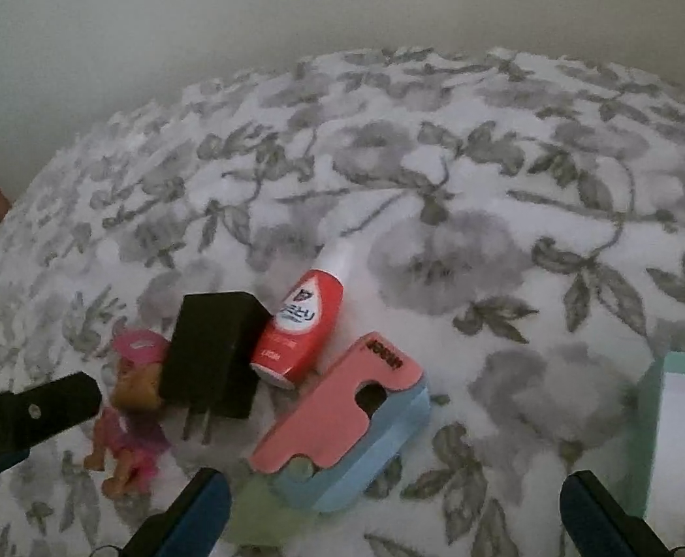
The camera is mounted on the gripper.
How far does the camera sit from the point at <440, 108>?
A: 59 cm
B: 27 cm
B: 27 cm
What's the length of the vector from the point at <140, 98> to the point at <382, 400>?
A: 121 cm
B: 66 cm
B: 66 cm
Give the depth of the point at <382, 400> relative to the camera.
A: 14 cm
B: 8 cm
A: 14 cm
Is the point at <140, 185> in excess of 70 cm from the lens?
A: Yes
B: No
B: No
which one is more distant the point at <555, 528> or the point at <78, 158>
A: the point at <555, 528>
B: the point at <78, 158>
B: the point at <78, 158>
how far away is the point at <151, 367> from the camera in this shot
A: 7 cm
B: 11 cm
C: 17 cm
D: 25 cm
C: 17 cm
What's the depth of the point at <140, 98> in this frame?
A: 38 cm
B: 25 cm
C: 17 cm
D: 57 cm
D: 57 cm
